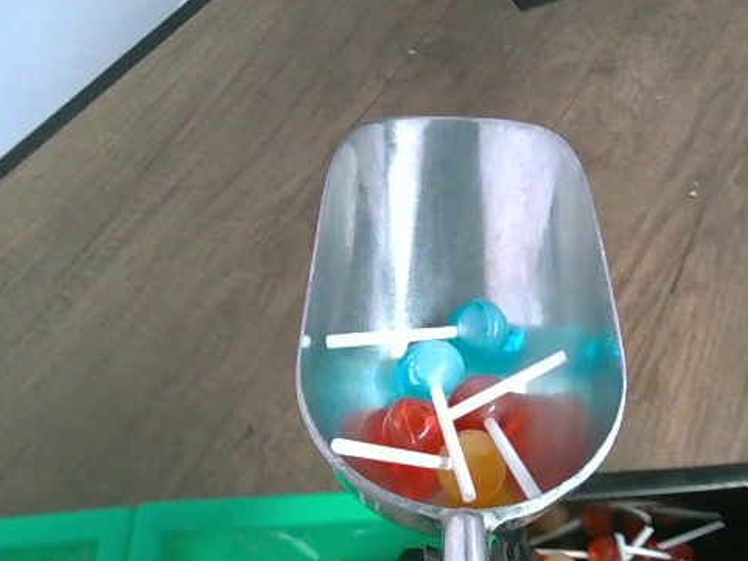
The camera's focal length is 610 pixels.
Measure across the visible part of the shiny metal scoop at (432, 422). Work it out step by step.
Physical size ~ 5.3 cm
Opposite edges: (305, 422), (619, 422)
Size in pixels = 619 - 305 = 314 px
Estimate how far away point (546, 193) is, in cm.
13.8
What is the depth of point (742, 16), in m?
0.475
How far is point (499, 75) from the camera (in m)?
0.434
